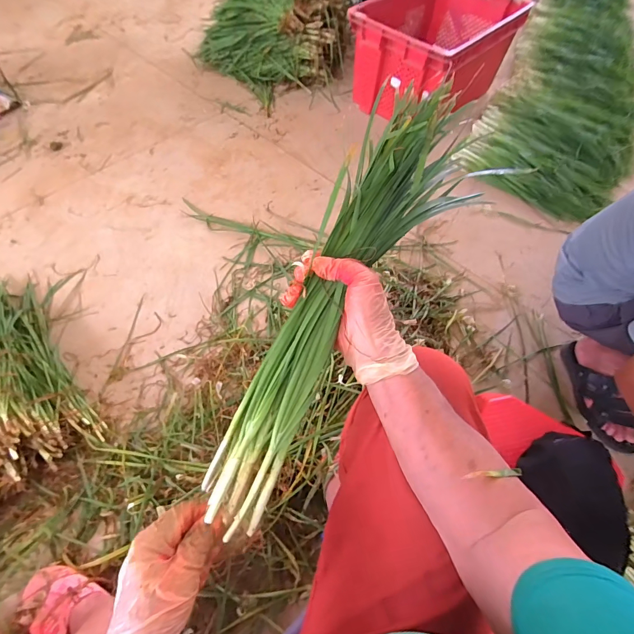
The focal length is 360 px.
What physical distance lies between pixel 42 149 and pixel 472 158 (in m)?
1.50

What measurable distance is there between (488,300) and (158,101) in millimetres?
1425

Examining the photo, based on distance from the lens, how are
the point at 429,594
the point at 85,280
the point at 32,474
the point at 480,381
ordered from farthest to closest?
the point at 85,280, the point at 480,381, the point at 32,474, the point at 429,594

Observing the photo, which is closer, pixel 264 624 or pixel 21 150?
pixel 264 624

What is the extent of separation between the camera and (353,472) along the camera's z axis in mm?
420

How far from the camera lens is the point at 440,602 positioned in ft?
1.13

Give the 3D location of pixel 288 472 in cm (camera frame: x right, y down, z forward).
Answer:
(-5.7, 30.9, 71.7)

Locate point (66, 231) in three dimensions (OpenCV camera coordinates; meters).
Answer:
(-0.737, -0.251, 1.059)

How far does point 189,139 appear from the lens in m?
1.32

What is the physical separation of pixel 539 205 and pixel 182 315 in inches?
48.20

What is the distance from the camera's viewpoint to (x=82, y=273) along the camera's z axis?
3.243ft

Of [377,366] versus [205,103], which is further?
[205,103]

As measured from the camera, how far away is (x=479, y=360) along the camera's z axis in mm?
926

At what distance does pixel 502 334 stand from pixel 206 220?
91.5 centimetres

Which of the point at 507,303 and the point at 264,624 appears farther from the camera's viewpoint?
the point at 507,303

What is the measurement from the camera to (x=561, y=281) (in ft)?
2.63

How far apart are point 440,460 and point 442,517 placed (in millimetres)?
57

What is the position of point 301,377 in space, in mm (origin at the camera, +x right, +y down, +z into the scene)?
(-16, 59, 350)

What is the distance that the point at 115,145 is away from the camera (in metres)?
1.28

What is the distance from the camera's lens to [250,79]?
1.53 meters

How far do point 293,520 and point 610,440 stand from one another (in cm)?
74.9

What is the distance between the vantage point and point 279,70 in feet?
4.97

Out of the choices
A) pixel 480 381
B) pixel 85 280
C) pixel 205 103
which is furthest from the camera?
pixel 205 103
